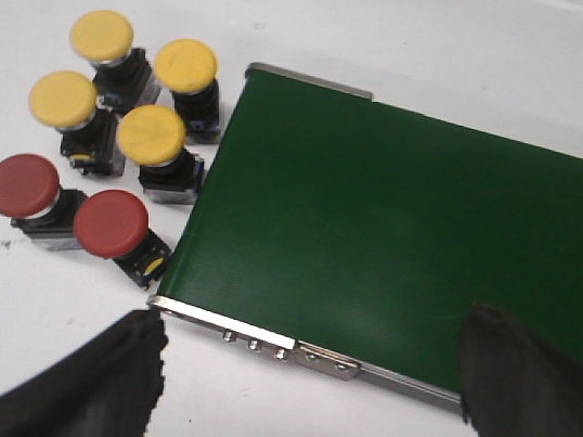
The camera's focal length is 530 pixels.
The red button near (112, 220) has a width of 0.038 m.
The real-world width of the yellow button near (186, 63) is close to 0.037 m.
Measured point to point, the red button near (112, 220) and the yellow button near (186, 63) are 0.107 m apart.
